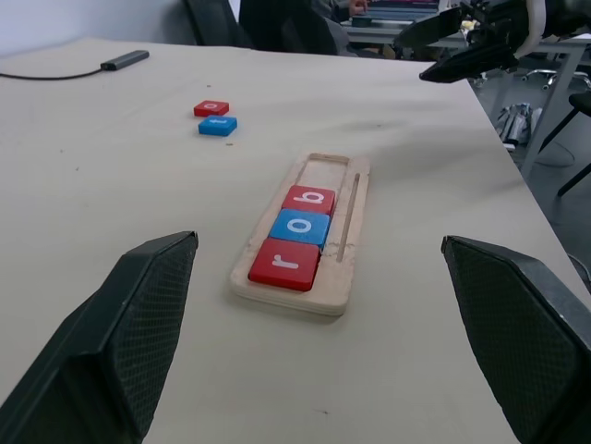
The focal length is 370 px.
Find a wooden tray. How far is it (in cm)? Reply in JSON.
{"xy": [343, 175], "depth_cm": 31.8}
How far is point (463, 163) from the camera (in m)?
0.352
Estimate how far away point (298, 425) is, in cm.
14.8
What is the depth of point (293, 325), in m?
0.190
